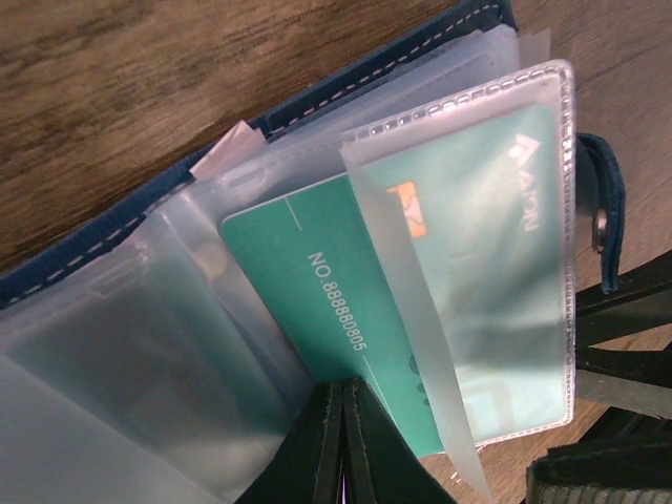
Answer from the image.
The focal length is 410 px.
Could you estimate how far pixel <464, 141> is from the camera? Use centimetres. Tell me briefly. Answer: Looking through the camera, pixel <464, 141> is about 6.3 cm away.
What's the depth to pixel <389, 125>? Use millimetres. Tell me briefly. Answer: Seen from the camera, pixel <389, 125> lies at a depth of 63 mm.
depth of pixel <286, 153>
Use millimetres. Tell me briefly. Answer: Pixel <286, 153> is at a depth of 62 mm.
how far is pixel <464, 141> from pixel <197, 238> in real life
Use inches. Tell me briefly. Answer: Pixel <197, 238> and pixel <464, 141> sit about 1.8 in from each other.
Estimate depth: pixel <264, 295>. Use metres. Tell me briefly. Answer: Pixel <264, 295> has a depth from the camera of 0.074 m.
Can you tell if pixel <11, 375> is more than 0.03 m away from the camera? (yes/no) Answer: yes
